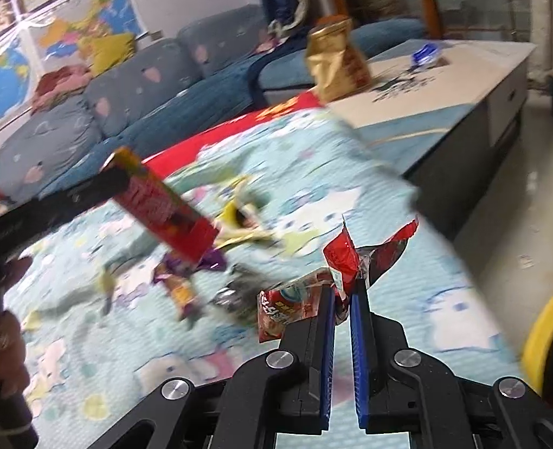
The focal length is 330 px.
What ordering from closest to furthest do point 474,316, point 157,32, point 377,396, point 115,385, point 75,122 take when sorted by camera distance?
1. point 377,396
2. point 474,316
3. point 115,385
4. point 75,122
5. point 157,32

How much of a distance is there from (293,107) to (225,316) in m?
0.47

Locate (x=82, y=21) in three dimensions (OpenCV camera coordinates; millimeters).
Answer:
(-1791, -1697, 2153)

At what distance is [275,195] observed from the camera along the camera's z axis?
1.247 ft

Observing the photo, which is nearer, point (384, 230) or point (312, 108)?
point (384, 230)

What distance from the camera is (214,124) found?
2.08 m

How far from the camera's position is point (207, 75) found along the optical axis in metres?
2.65

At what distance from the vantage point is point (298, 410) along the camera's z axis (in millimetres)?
67

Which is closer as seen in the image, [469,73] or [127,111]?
[469,73]

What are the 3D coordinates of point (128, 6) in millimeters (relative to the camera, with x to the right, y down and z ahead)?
(-1451, -1921, 2342)

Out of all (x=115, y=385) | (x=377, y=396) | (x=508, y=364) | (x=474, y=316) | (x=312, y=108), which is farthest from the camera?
(x=312, y=108)

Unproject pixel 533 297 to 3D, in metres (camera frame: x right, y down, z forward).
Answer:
(0.662, 0.201, 0.671)

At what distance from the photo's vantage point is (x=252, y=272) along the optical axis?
0.27 m

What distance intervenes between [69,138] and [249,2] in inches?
86.61

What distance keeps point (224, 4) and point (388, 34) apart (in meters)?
2.03

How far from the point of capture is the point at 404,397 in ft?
0.22

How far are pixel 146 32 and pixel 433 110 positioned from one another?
283.7 centimetres

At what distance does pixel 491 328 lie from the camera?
17.9 centimetres

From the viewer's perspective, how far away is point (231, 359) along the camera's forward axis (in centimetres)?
23.3

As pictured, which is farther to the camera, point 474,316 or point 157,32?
point 157,32

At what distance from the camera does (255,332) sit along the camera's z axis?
0.24 meters

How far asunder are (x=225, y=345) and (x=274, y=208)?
6.60 inches

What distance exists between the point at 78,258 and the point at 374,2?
2.73m
